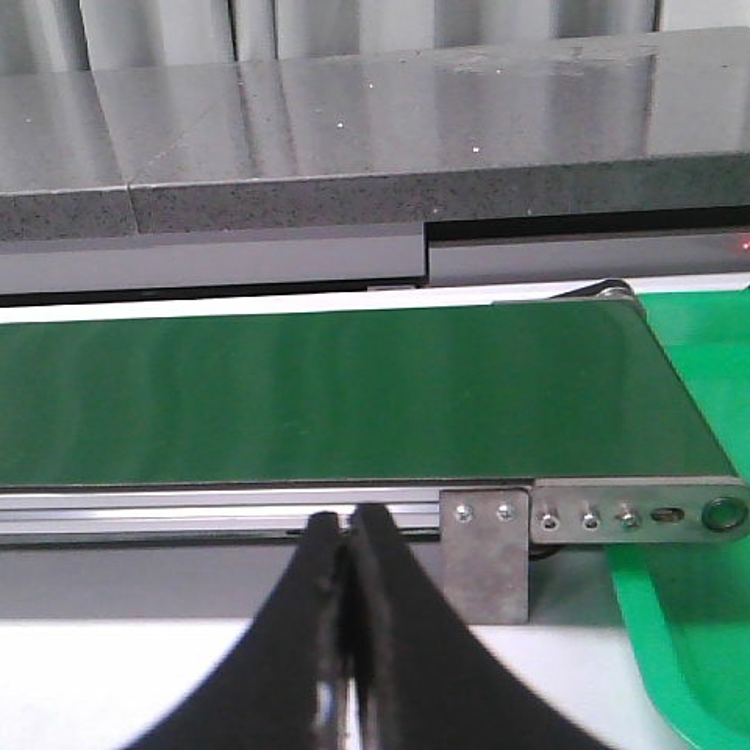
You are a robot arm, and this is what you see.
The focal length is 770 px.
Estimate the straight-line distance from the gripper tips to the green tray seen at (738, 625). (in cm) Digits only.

25.5

